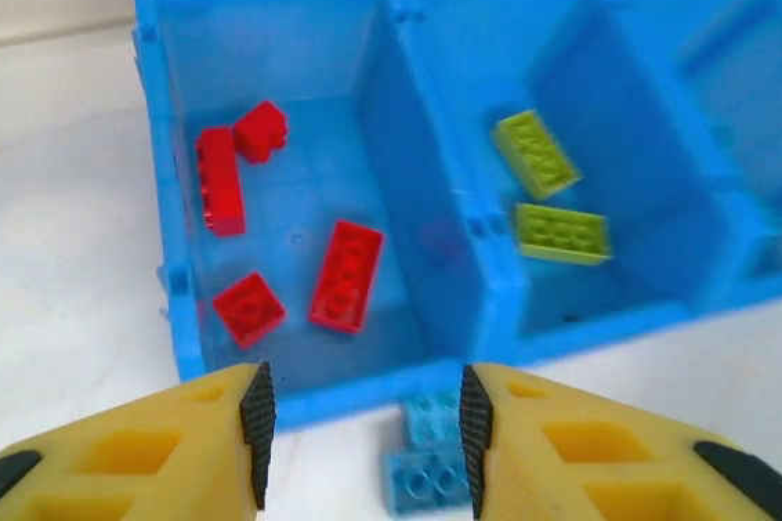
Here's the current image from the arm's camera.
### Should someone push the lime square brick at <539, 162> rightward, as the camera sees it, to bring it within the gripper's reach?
no

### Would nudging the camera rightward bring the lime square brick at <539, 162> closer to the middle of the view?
yes

